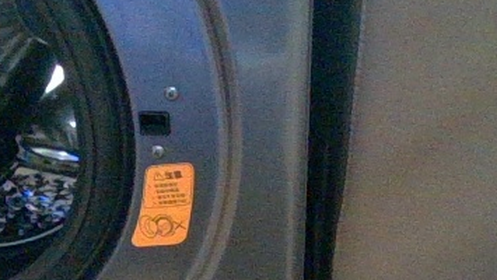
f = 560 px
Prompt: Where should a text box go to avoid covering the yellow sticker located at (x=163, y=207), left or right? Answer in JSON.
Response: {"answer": "right"}

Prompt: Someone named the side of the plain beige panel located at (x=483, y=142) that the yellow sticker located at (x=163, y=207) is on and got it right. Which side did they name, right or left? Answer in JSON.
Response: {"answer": "left"}

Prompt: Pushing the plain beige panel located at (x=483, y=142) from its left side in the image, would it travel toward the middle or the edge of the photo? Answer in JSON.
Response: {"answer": "the edge"}

